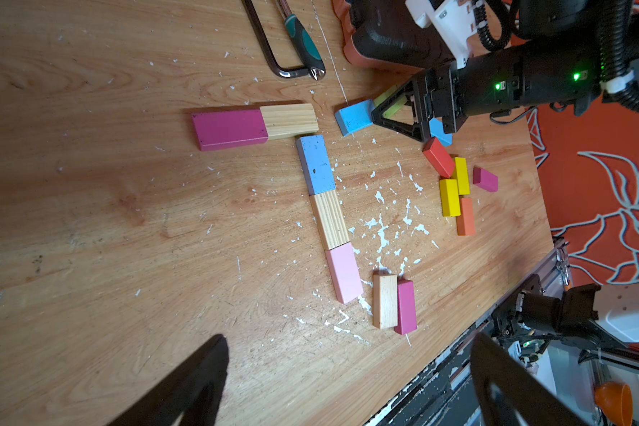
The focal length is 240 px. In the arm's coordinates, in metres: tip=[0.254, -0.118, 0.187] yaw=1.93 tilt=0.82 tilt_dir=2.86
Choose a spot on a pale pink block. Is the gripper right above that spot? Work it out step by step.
Pale pink block: pixel (341, 255)
Going straight down, the gripper lands at: (256, 288)
Gap right in the picture ≈ 0.088 m
Gap up in the picture ≈ 0.029 m
Picture right, in the arm's axes = (cos(yaw), sin(yaw)) = (cos(1.93), sin(1.93)) = (-0.352, 0.936)
Picture up, in the arm's axes = (-sin(yaw), cos(yaw)) = (-0.936, -0.352)
Move = gap right × picture right + gap up × picture up = 0.088 × (-0.352, 0.936) + 0.029 × (-0.936, -0.352) = (-0.058, 0.072) m
New position = tip + move = (0.254, -0.118) + (-0.058, 0.072) = (0.196, -0.046) m
Length of the move = √((-0.058)² + 0.072²) = 0.092 m
Lined up (within 0.02 m)? 0.092 ≥ 0.02, so no
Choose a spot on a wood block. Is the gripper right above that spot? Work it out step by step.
Wood block: pixel (325, 201)
Going straight down, the gripper lands at: (256, 288)
Gap right in the picture ≈ 0.065 m
Gap up in the picture ≈ 0.086 m
Picture right, in the arm's axes = (cos(yaw), sin(yaw)) = (cos(1.93), sin(1.93)) = (-0.352, 0.936)
Picture up, in the arm's axes = (-sin(yaw), cos(yaw)) = (-0.936, -0.352)
Move = gap right × picture right + gap up × picture up = 0.065 × (-0.352, 0.936) + 0.086 × (-0.936, -0.352) = (-0.103, 0.031) m
New position = tip + move = (0.254, -0.118) + (-0.103, 0.031) = (0.151, -0.087) m
Length of the move = √((-0.103)² + 0.031²) = 0.108 m
Lined up (within 0.02 m)? 0.108 ≥ 0.02, so no
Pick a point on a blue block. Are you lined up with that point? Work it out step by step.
Blue block: pixel (310, 146)
Going straight down, the gripper lands at: (256, 288)
Gap right in the picture ≈ 0.045 m
Gap up in the picture ≈ 0.141 m
Picture right, in the arm's axes = (cos(yaw), sin(yaw)) = (cos(1.93), sin(1.93)) = (-0.352, 0.936)
Picture up, in the arm's axes = (-sin(yaw), cos(yaw)) = (-0.936, -0.352)
Move = gap right × picture right + gap up × picture up = 0.045 × (-0.352, 0.936) + 0.141 × (-0.936, -0.352) = (-0.148, -0.008) m
New position = tip + move = (0.254, -0.118) + (-0.148, -0.008) = (0.106, -0.126) m
Length of the move = √((-0.148)² + (-0.008)²) = 0.148 m
Lined up (within 0.02 m)? 0.148 ≥ 0.02, so no
